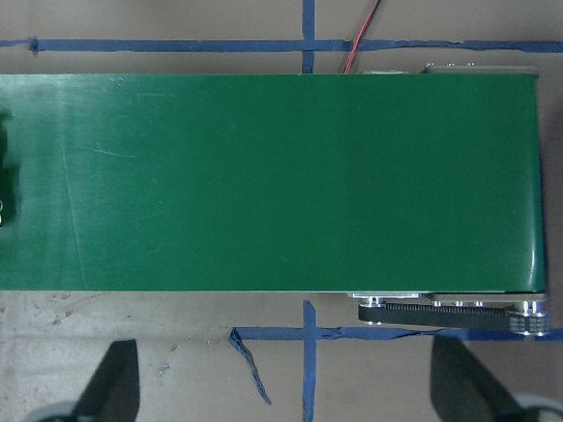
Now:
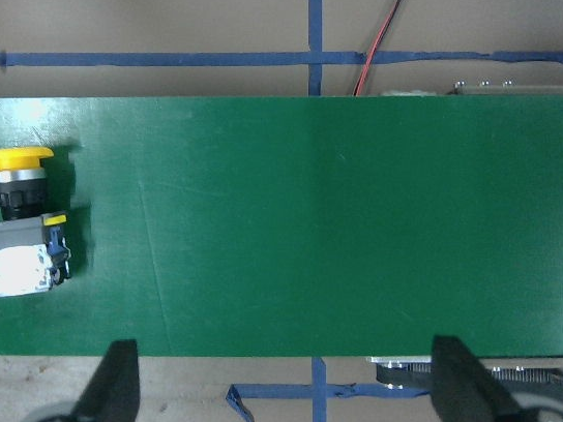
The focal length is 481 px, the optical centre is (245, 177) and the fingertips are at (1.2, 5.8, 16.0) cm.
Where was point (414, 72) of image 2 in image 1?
[394, 58]
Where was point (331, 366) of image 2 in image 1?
[320, 312]
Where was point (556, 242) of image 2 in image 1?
[514, 197]
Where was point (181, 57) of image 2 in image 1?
[191, 44]
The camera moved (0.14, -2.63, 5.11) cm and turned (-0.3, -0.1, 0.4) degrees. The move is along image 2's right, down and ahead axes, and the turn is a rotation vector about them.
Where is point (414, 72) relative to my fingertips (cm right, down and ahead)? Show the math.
Match in image 1: (394, 58)
Lens distortion: small
With the camera's turn undone = (394, 58) rotated by (0.3, 0.1, -0.4) degrees = (394, 54)
Parallax in x = 394 - 414 = -20 px
Pixels from centre = 394 - 245 = 149 px
Depth = (focal length * move right - pixels from centre * move ahead) / parallax = (481 * 0.14 - 149 * 5.11) / (-20) = (67.34 - 761.39) / (-20) = -694.05 / (-20) = 34.7 cm
Right of the camera = (x - centre x) * depth / focal length = (414 - 245) * 34.7 / 481 = 12.2 cm
Down from the camera = (y - centre y) * depth / focal length = (72 - 177) * 34.7 / 481 = -7.6 cm
Offset = (right, down, depth) - fingertips = (12.2, -7.6, 34.7) - (1.2, 5.8, 16.0) = (11.0, -13.4, 18.7) cm
If I closed now, would that point be between the fingertips? no
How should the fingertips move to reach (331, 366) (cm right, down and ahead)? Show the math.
Match in image 1: (320, 312)
Lens distortion: small
With the camera's turn undone = (320, 312) rotated by (0.3, 0.1, -0.4) degrees = (322, 309)
Parallax in y = 309 - 366 = -57 px
Pixels from centre = 309 - 177 = 132 px
Depth = (focal length * move down - pixels from centre * move ahead) / parallax = (481 * (-2.63) - 132 * 5.11) / (-57) = (-1265.03 - 674.52) / (-57) = -1939.55 / (-57) = 34.0 cm
Right of the camera = (x - centre x) * depth / focal length = (331 - 245) * 34.0 / 481 = 6.1 cm
Down from the camera = (y - centre y) * depth / focal length = (366 - 177) * 34.0 / 481 = 13.4 cm
Offset = (right, down, depth) - fingertips = (6.1, 13.4, 34.0) - (1.2, 5.8, 16.0) = (4.9, 7.6, 18.0) cm
If I closed now, would that point be between the fingertips? no
